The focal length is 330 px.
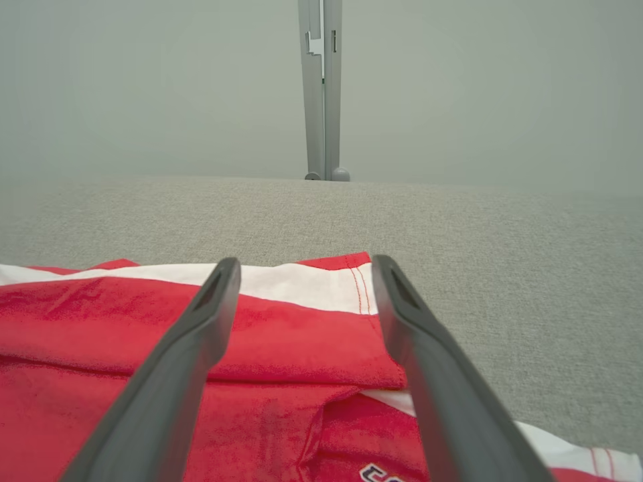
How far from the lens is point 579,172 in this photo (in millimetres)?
669

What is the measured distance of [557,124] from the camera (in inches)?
24.61

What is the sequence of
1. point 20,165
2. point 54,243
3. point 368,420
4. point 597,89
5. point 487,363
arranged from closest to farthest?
point 368,420, point 487,363, point 54,243, point 597,89, point 20,165

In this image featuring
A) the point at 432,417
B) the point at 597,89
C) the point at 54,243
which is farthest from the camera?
the point at 597,89

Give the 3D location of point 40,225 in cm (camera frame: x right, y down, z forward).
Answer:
(-30.1, -1.7, 32.5)

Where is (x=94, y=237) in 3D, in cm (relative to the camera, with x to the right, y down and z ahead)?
(-21.9, -0.3, 29.9)

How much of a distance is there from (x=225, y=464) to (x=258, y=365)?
0.04 metres

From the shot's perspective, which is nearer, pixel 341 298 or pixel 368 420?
pixel 368 420

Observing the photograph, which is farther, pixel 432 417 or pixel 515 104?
pixel 515 104

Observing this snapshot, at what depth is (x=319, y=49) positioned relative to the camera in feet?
1.97

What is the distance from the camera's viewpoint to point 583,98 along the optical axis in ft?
1.95

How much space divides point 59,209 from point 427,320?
1.402 feet

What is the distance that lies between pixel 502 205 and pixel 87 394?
37.6 cm

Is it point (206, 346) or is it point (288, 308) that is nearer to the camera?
point (206, 346)

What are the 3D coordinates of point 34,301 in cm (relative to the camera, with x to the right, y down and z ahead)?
(-16.8, 3.6, 17.7)

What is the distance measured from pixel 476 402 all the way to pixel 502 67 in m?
0.68

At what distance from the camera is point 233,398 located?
0.505 feet

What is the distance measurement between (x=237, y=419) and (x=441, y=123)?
64.8 centimetres

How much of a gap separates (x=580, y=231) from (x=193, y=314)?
0.34 meters

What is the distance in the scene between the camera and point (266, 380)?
0.16 meters

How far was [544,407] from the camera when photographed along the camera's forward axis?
0.17 m

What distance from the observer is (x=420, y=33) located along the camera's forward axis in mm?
571

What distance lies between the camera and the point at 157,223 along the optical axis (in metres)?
0.32
